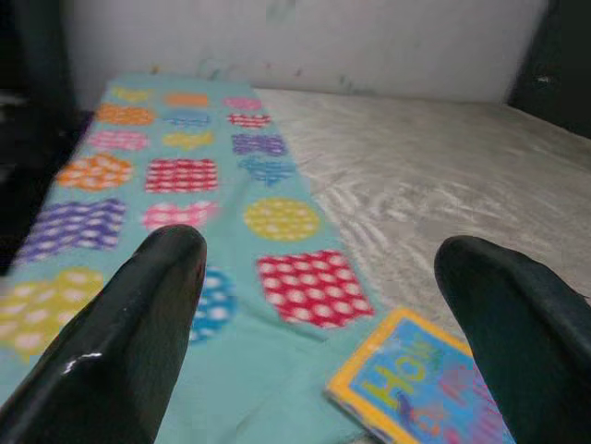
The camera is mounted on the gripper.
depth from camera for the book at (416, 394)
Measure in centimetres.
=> Approximately 40.0 cm
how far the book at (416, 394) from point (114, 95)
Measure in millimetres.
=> Approximately 1128 mm
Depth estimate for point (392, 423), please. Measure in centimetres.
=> Approximately 36.9 cm
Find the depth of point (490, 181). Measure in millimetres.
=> Approximately 979 mm
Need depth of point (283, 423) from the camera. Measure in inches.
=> Approximately 13.9 in
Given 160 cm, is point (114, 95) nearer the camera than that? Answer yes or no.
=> Yes
